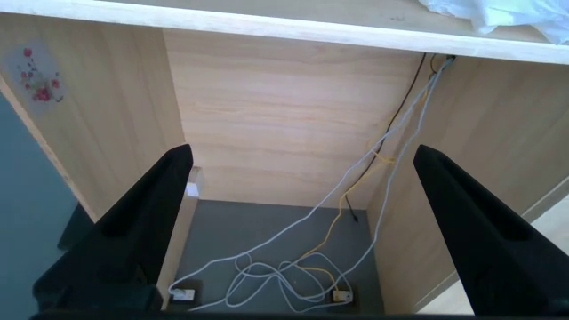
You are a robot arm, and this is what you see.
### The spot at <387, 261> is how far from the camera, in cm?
109.7 centimeters

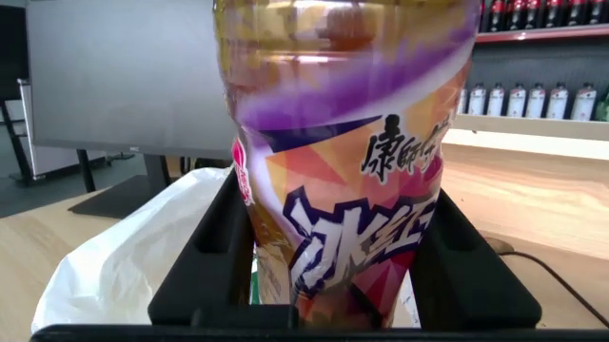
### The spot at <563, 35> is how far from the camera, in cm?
137.7 centimeters

